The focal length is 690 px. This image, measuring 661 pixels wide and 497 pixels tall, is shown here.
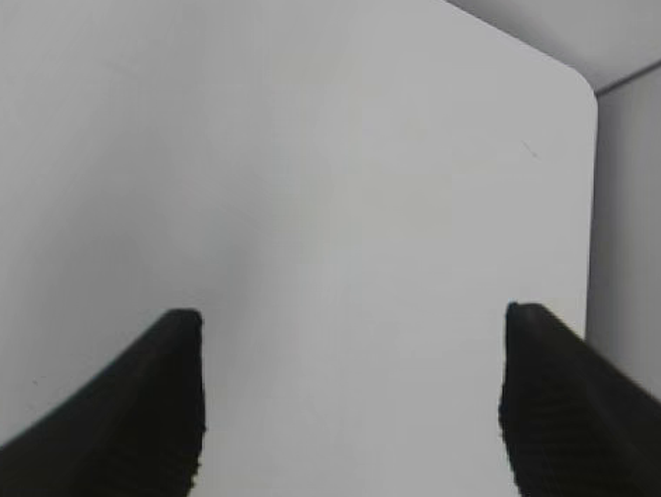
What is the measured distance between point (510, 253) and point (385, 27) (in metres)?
0.164

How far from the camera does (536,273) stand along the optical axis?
0.443 meters

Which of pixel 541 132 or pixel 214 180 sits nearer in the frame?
pixel 214 180

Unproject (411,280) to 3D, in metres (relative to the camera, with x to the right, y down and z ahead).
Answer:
(0.048, 0.018, 0.401)

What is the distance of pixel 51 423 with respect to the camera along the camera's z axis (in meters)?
0.085

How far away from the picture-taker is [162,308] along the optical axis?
33.7cm

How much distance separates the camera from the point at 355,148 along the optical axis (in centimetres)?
40.0

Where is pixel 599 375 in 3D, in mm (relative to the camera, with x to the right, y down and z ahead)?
(36, 17, 92)

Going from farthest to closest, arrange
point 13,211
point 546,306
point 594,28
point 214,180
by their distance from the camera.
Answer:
point 594,28, point 546,306, point 214,180, point 13,211

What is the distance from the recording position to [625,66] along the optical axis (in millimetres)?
513

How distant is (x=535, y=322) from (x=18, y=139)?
0.283 meters

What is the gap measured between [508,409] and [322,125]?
295mm

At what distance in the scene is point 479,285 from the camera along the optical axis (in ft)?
1.382

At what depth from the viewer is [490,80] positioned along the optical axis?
1.507 ft

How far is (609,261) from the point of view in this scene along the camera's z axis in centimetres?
48.7

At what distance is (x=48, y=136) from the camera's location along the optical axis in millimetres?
328

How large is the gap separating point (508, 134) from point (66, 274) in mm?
288

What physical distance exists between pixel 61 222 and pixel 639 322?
36.5 cm

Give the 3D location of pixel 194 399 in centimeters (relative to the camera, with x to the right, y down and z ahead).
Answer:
(-2.1, 2.3, 11.0)

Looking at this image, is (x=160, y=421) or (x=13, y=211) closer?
(x=160, y=421)

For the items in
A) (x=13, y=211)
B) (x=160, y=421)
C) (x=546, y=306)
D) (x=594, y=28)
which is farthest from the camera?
(x=594, y=28)

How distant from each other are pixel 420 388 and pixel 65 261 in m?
0.198

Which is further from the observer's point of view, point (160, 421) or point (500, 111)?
point (500, 111)
